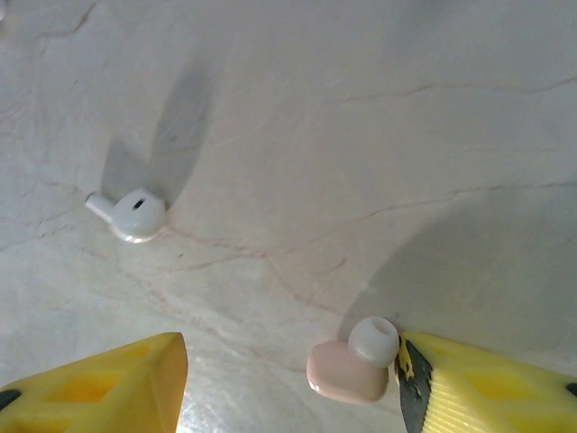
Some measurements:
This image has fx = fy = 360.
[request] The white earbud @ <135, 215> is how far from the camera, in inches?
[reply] Roughly 4.2 in.
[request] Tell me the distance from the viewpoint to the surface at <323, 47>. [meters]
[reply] Roughly 0.081 m.
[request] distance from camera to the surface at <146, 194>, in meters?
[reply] Roughly 0.110 m.
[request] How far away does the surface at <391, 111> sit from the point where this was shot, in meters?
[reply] Roughly 0.079 m.
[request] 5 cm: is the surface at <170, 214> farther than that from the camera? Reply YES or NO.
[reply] YES.
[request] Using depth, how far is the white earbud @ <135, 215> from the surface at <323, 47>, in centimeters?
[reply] Roughly 7.1 cm.
